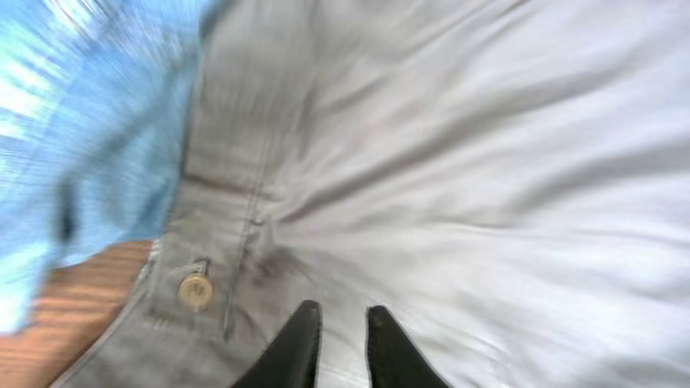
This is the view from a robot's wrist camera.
In the end effector's frame, the grey cloth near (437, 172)'s up/down displacement from the approach line is 0.2cm up.
Relative to the gripper, the grey cloth is on the right.
In this image, the depth of the grey cloth is roughly 18.2cm.
